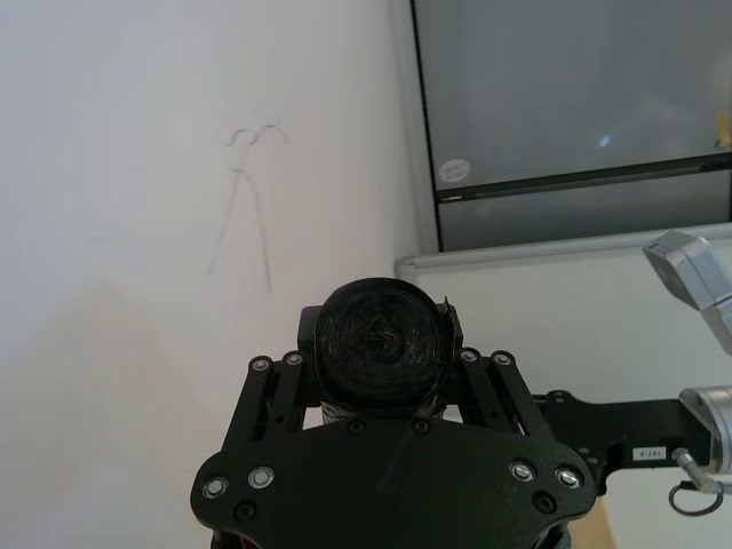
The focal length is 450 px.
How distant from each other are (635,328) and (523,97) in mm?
561

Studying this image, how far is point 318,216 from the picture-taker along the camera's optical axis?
0.507 metres

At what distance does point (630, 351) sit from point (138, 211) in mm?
895

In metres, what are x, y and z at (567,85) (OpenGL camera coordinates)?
(0.457, 0.430, -1.006)

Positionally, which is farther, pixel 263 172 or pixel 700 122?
pixel 700 122

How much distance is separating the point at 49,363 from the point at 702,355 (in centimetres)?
100.8

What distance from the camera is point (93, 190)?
0.709ft

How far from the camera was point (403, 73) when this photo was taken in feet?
3.173

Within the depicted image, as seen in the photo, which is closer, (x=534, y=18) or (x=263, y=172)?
(x=263, y=172)

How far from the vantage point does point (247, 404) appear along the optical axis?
0.455 feet

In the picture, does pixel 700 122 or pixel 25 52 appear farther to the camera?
pixel 700 122

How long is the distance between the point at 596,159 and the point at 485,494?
1124 millimetres

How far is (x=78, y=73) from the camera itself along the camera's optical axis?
20.7 cm

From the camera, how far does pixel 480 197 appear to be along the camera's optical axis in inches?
43.98

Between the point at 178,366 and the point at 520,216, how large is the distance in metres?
1.005

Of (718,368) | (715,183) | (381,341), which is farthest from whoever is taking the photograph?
(715,183)

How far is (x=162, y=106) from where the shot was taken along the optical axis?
0.261 meters

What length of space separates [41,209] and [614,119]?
3.710 feet

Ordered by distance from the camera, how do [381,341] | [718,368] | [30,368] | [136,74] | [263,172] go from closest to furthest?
[381,341], [30,368], [136,74], [263,172], [718,368]

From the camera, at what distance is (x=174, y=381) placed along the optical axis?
0.907 feet

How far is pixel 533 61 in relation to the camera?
100.2 centimetres

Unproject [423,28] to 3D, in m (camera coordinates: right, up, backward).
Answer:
(0.133, 0.561, -1.010)

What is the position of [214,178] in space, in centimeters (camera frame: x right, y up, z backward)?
(-10.4, 6.7, -31.2)
